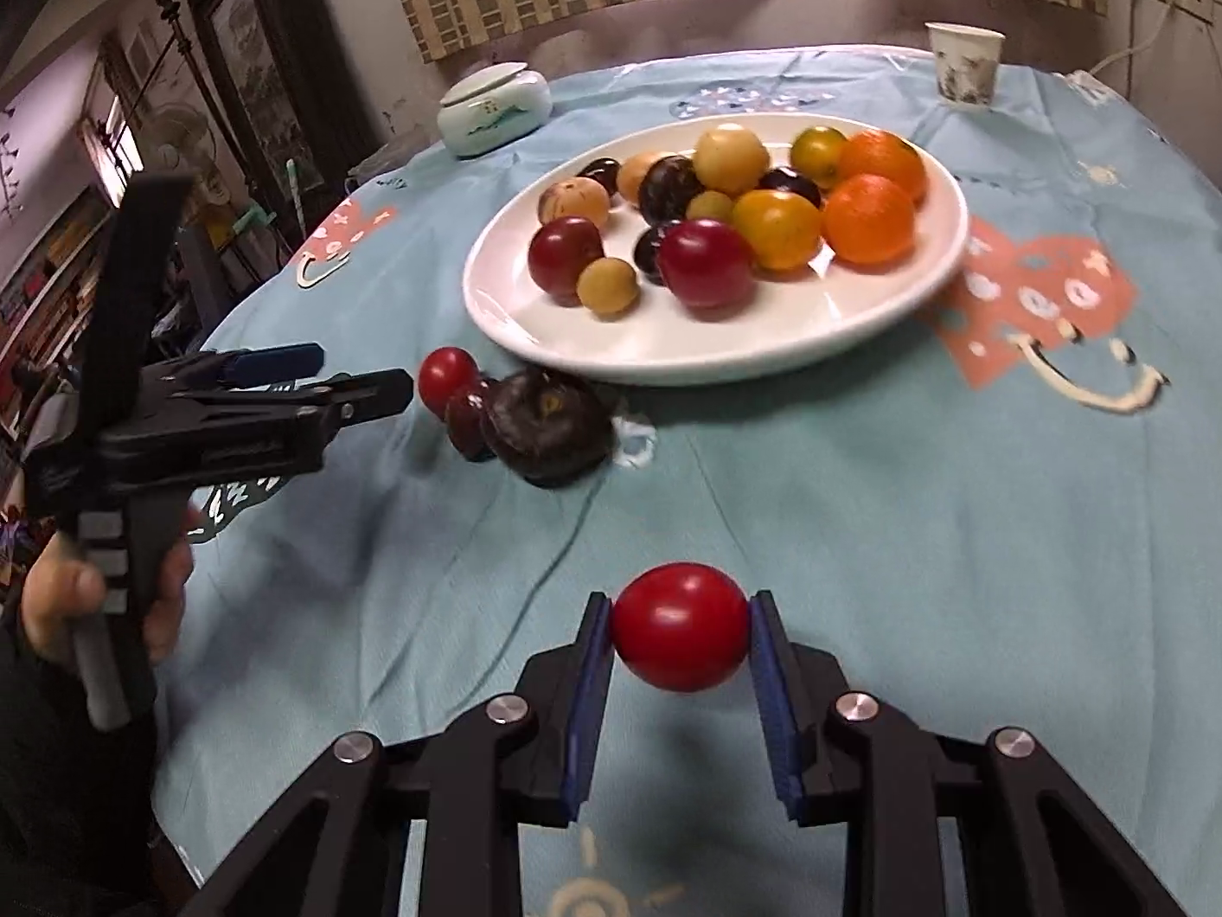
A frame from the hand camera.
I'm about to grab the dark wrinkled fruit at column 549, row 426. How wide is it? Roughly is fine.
4 cm

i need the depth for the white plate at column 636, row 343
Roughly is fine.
22 cm

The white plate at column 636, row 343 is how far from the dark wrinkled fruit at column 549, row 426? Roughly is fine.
6 cm

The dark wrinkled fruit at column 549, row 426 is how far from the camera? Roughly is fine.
18 cm

